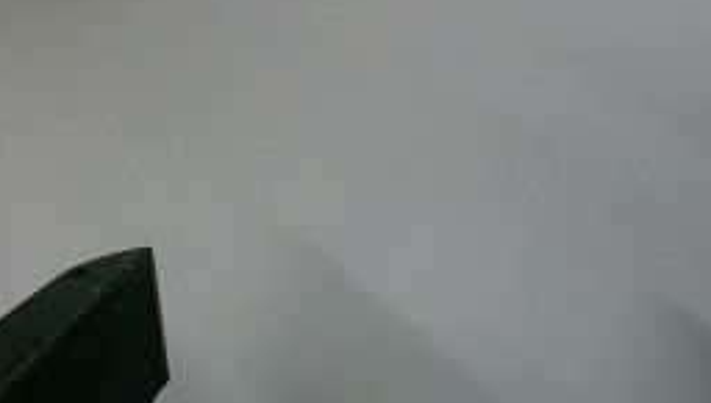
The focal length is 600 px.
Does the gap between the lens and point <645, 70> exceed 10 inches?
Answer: no
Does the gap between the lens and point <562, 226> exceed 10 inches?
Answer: no
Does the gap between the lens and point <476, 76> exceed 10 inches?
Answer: no
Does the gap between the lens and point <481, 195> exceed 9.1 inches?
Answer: no
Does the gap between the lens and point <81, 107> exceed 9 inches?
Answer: no
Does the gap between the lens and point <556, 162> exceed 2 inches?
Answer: yes
